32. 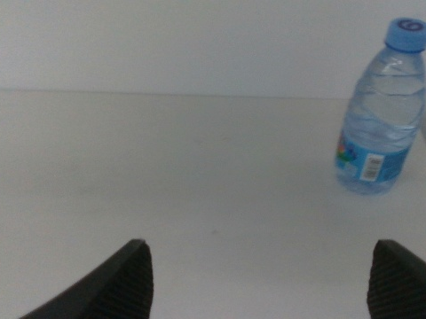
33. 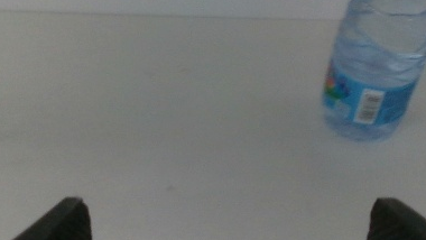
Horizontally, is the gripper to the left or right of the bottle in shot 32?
left
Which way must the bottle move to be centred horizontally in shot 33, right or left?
left
